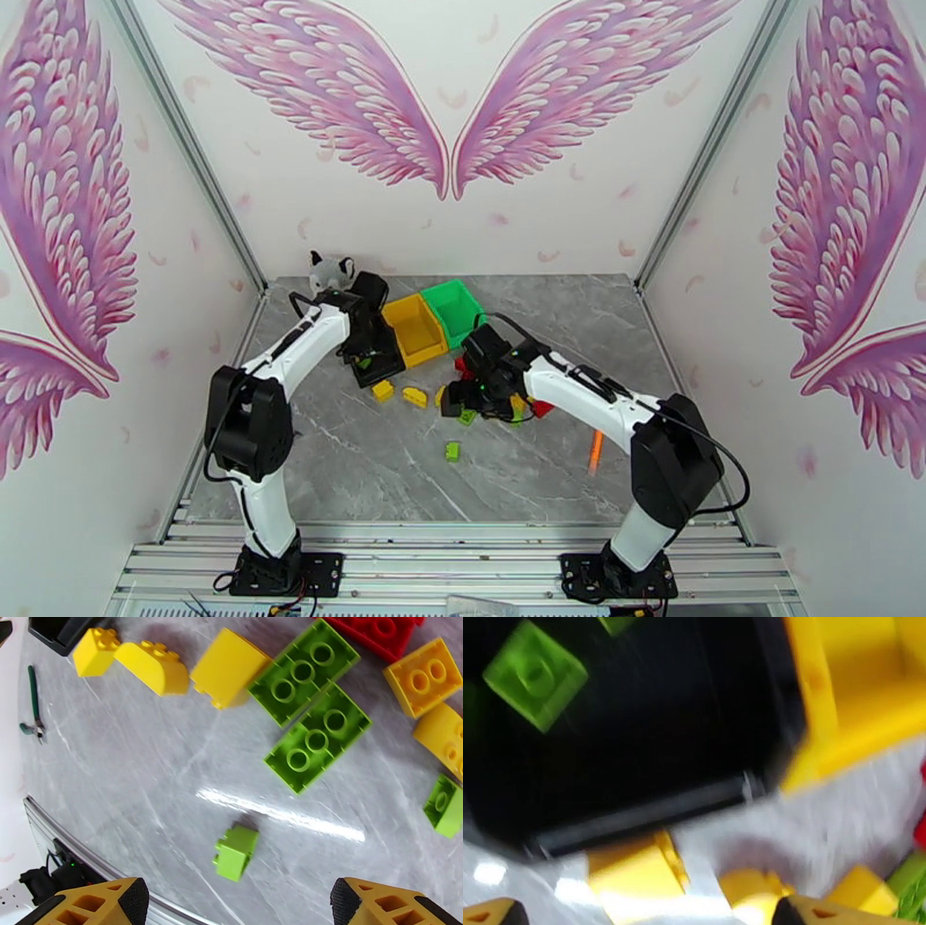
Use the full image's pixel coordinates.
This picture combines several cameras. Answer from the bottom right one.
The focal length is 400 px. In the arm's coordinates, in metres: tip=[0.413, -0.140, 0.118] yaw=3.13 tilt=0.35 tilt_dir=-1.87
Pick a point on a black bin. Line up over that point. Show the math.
Black bin: at (702, 709)
Going straight down, the gripper lands at: (640, 820)
Gap right in the picture ≈ 0.033 m
Gap up in the picture ≈ 0.039 m
Picture right, in the arm's axes = (cos(yaw), sin(yaw)) = (cos(3.13), sin(3.13)) = (-1.000, 0.012)
Picture up, in the arm's axes = (-sin(yaw), cos(yaw)) = (-0.012, -1.000)
Move = gap right * picture right + gap up * picture up = 0.033 * (-1.000, 0.012) + 0.039 * (-0.012, -1.000) = (-0.033, -0.039) m
Goal = tip + move = (0.413, -0.140) + (-0.033, -0.039) = (0.380, -0.179) m
Distance to move = sqrt((-0.033)^2 + (-0.039)^2) = 0.051 m
Lined up already (within 0.02 m)? 0.051 >= 0.02, so no
